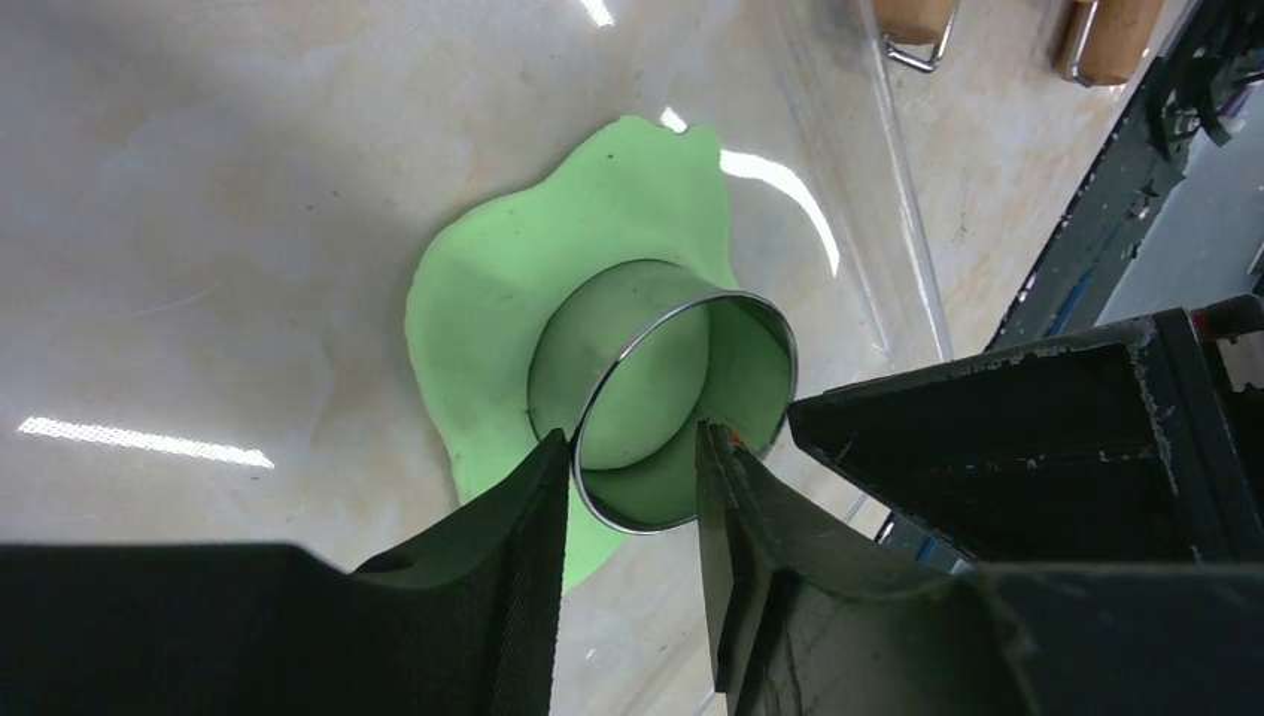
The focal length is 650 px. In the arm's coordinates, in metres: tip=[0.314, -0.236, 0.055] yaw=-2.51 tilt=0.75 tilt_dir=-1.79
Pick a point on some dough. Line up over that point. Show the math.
Dough: pixel (494, 299)
Spot straight below the gripper: (554, 376)
Gap right in the picture ~ -0.019 m
Gap up in the picture ~ 0.029 m
Picture right, in the arm's axes = (cos(yaw), sin(yaw)) = (cos(-2.51), sin(-2.51)) = (-0.807, -0.590)
Picture up, in the arm's axes = (-sin(yaw), cos(yaw)) = (0.590, -0.807)
Move = gap right * picture right + gap up * picture up = -0.019 * (-0.807, -0.590) + 0.029 * (0.590, -0.807) = (0.032, -0.012) m
New position = tip + move = (0.314, -0.236) + (0.032, -0.012) = (0.346, -0.248) m
Length of the move = sqrt(0.032**2 + (-0.012)**2) = 0.034 m
Already lined up (within 0.02 m)? 0.034 >= 0.02, so no
